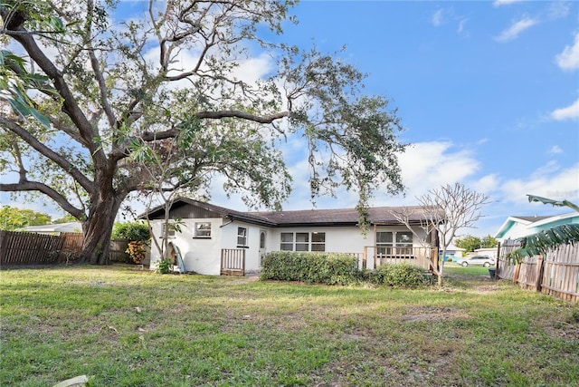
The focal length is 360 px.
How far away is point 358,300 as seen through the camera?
30.3 ft

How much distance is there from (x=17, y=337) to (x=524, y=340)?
7.71 m

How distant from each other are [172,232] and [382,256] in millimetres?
10480

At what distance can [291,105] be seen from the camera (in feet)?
47.7

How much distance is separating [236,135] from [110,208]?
7523 mm

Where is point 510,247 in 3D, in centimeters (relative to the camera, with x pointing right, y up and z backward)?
(897, -220, -1448)

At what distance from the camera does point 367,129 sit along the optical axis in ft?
42.5

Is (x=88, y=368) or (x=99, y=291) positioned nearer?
(x=88, y=368)

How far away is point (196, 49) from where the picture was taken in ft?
52.3

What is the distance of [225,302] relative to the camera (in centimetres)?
875

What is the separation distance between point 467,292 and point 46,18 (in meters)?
12.2

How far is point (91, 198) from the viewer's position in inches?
710

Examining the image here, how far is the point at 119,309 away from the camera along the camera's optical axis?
732cm

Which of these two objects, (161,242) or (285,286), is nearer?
(285,286)

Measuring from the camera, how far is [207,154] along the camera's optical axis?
15.5 m

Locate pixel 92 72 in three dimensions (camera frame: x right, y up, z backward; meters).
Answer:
(-8.00, 4.93, -14.52)

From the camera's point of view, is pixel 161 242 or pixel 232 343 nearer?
pixel 232 343

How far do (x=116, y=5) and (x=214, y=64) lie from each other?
14.8ft

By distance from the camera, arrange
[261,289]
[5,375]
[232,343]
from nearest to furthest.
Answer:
[5,375] < [232,343] < [261,289]

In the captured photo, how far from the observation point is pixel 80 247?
19.2 meters

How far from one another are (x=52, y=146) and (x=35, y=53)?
7.12m

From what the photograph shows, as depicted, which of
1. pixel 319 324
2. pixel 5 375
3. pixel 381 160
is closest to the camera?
pixel 5 375

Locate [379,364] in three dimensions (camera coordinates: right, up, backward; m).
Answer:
(1.15, -2.19, -4.58)
